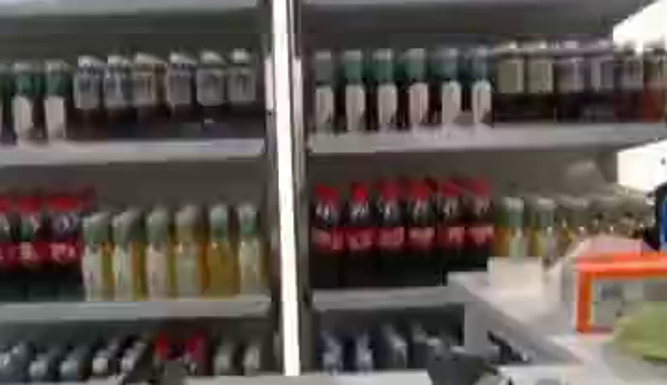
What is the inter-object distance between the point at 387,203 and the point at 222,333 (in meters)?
0.491

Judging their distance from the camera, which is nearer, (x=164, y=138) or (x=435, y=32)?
(x=164, y=138)

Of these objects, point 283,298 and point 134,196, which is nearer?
point 283,298

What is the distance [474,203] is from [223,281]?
22.80 inches

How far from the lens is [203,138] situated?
4.637ft

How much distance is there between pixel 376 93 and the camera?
1.418 meters

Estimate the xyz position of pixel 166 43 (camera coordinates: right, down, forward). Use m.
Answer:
(-0.454, -0.397, 1.663)

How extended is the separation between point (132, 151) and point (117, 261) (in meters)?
0.246

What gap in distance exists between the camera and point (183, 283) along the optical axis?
1.354 metres

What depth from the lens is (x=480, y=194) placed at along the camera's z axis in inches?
55.36

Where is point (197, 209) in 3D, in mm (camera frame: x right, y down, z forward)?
(-313, 40, 1399)

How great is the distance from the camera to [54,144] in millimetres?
1376

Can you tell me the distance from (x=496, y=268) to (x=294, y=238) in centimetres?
40.4

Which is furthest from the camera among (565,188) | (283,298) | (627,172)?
(627,172)

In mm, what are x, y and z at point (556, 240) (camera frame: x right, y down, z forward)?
(480, 107, 1359)

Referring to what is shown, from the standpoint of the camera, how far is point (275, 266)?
135.9 centimetres

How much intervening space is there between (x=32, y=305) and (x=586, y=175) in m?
1.455

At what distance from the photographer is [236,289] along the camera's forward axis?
1376 millimetres

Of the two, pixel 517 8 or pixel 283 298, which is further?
pixel 517 8

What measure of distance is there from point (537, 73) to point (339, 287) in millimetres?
662

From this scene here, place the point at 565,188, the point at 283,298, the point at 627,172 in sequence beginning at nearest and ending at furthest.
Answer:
the point at 283,298, the point at 565,188, the point at 627,172

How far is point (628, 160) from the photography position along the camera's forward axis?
176.6cm

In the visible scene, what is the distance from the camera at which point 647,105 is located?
147.5 centimetres
